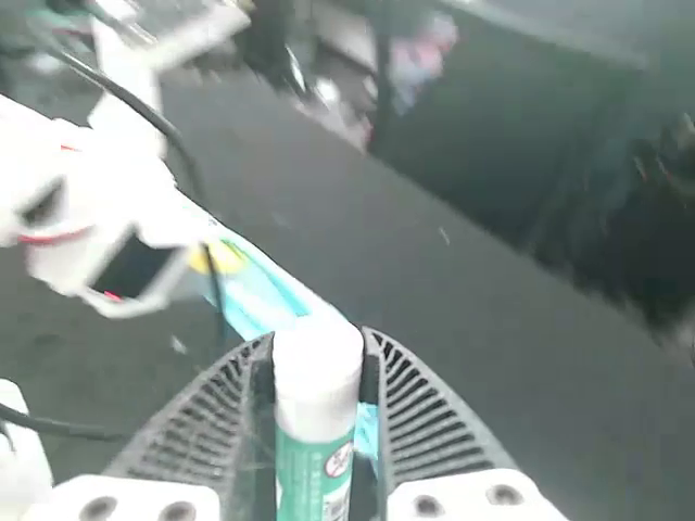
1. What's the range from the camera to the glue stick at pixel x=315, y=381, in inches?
4.3
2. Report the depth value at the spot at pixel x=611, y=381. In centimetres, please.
41.8
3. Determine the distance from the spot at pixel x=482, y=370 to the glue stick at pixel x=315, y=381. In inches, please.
13.0
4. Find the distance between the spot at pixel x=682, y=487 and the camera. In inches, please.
14.0
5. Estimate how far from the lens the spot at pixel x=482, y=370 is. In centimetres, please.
40.8
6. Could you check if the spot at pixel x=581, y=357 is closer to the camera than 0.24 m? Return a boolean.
False
